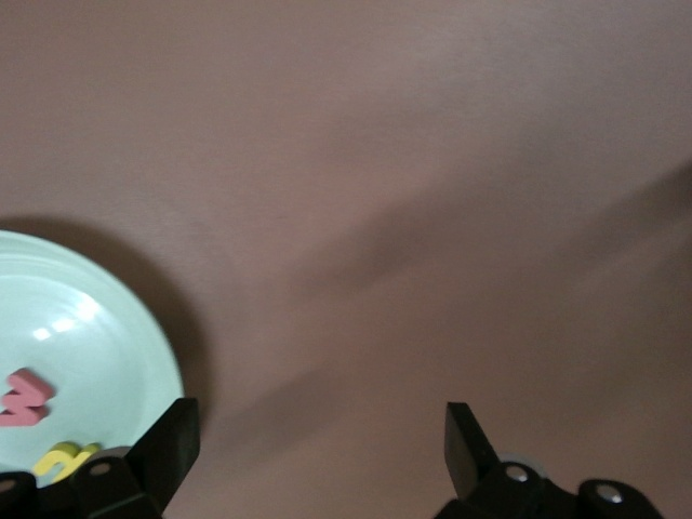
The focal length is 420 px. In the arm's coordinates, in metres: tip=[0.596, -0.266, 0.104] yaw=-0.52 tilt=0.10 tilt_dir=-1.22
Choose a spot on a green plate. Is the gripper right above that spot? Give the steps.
Green plate: at (76, 327)
Where the gripper would land: (320, 335)
Offset right in the image ≈ -0.146 m
Offset up in the image ≈ 0.014 m
Image right, in the arm's axes = (cos(yaw), sin(yaw)) = (cos(-0.52), sin(-0.52)) = (0.868, -0.497)
Image up, in the arm's axes = (-sin(yaw), cos(yaw)) = (0.497, 0.868)
Move = offset right × image right + offset up × image up = -0.146 × (0.868, -0.497) + 0.014 × (0.497, 0.868) = (-0.120, 0.085) m
New position = tip + move = (0.596, -0.266) + (-0.120, 0.085) = (0.476, -0.181) m
Length of the move = √((-0.120)² + 0.085²) = 0.147 m
Lined up (within 0.02 m)? 0.147 ≥ 0.02, so no
